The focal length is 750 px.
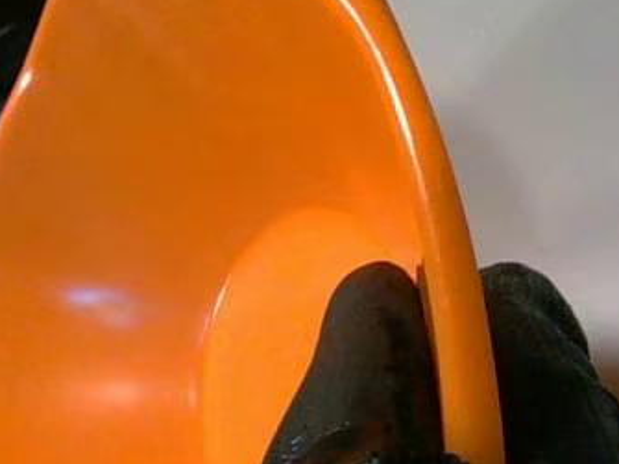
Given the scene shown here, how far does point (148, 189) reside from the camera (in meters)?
0.184

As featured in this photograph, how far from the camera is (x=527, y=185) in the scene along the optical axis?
0.211 metres

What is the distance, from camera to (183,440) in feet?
0.636

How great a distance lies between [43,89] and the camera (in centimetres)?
17.7

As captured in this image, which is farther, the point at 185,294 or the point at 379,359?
the point at 185,294

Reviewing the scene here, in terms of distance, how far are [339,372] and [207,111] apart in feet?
0.327

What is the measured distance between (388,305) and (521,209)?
144mm

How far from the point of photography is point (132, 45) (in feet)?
0.522

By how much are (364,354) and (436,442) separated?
10 millimetres

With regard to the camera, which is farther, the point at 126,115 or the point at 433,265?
the point at 126,115

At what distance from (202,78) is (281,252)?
40mm

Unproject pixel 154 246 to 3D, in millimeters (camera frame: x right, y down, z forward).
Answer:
(-39, 4, 192)

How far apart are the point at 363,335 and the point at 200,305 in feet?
0.417

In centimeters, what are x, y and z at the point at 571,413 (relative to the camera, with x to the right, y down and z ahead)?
(2.2, 1.6, 6.2)

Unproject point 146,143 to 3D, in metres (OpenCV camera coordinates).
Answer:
(-0.037, -0.020, 0.176)

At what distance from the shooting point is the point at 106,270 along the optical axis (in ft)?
0.656

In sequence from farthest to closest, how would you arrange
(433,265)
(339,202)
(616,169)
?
(616,169), (339,202), (433,265)

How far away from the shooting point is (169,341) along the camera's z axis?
0.198 metres

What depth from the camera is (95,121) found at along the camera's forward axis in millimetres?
178

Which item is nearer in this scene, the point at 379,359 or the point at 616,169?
the point at 379,359

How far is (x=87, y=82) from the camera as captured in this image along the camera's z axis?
0.172 m

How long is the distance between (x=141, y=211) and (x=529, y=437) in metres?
0.142

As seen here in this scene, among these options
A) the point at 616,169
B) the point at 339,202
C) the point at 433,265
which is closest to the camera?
the point at 433,265
